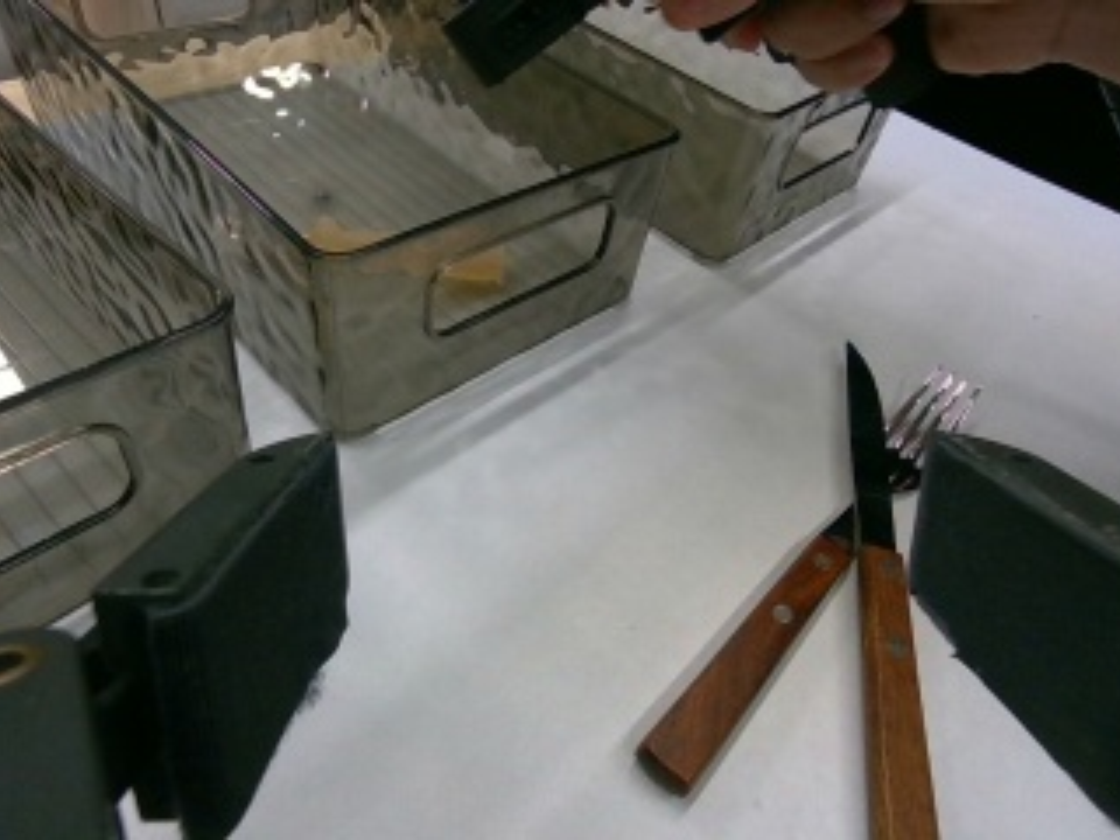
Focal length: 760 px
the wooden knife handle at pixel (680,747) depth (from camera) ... 0.192 m
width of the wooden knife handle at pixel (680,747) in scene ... 0.015 m
